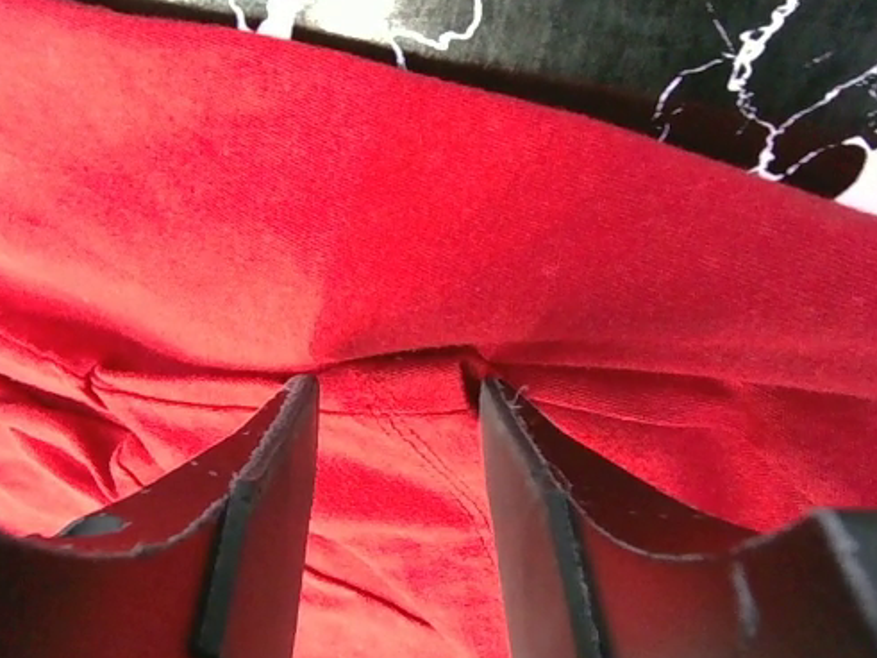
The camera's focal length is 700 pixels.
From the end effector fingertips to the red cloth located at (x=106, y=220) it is 8.4 cm.
